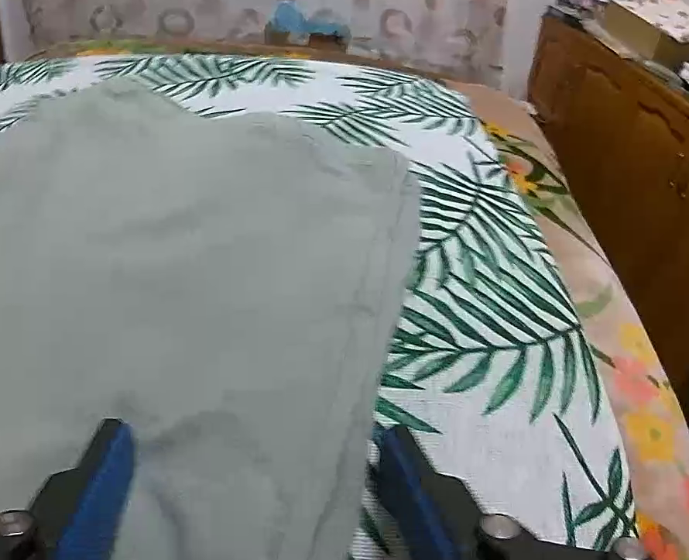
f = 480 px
**Question:** Is the camera more than 85 cm away from the point at [408, 34]?
Options: Yes | No
**Answer:** Yes

**Question:** How far does the point at [330, 524] lie from the point of view of this shot?
Options: 9.7 cm | 15.2 cm | 6.2 cm
**Answer:** 9.7 cm

**Question:** If you stretched a string from the point at [25, 271] straight to the point at [13, 467], how long would it be?
Options: 14.3 cm | 3.5 cm | 1.8 cm | 7.1 cm
**Answer:** 7.1 cm

**Question:** Who is nearer to the camera, the point at [13, 467] or the point at [447, 32]?
Options: the point at [13, 467] | the point at [447, 32]
**Answer:** the point at [13, 467]

**Question:** Estimate how far from the lens the point at [25, 271] is.
Options: 13.2 cm | 7.2 cm
**Answer:** 13.2 cm

**Question:** From this vantage point, how far off is the point at [251, 218]?
Options: 9.9 cm | 17.4 cm
**Answer:** 17.4 cm

**Question:** Checking: how far is the point at [395, 20] from my camera right now?
Options: 816.0 cm | 180.4 cm | 383.7 cm
**Answer:** 180.4 cm

